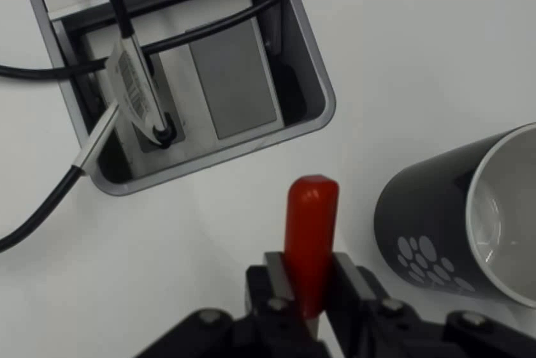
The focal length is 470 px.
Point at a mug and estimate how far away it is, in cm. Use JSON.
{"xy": [501, 221], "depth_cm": 29.3}
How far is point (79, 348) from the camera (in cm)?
28.7
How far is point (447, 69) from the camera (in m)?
0.308
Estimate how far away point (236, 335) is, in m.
0.124
